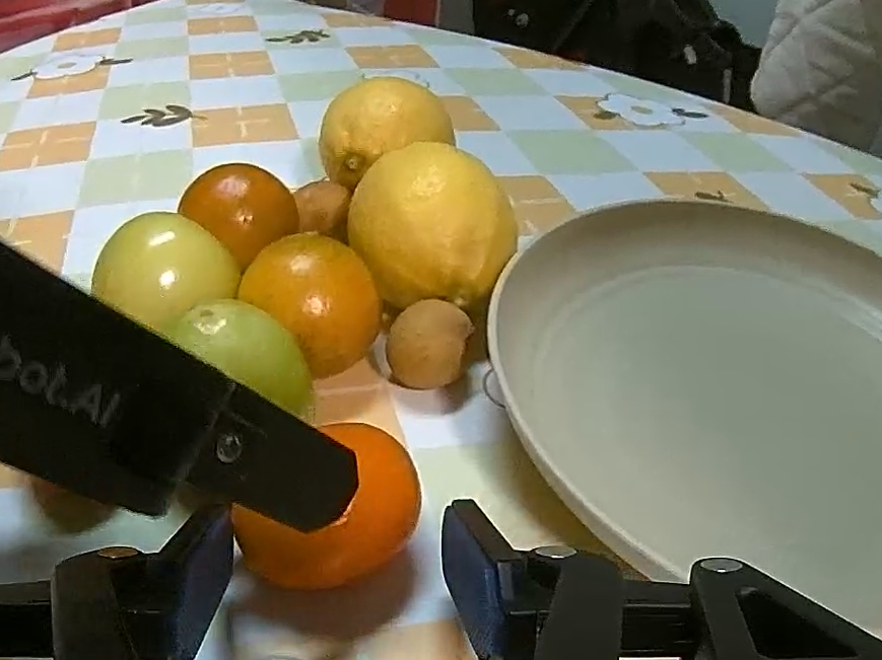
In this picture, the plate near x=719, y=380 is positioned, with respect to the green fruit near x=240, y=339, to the right.
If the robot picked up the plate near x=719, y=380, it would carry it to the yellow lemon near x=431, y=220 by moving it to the left in the frame.
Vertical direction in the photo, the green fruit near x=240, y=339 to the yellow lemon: up.
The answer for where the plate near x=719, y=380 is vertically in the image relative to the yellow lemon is down.
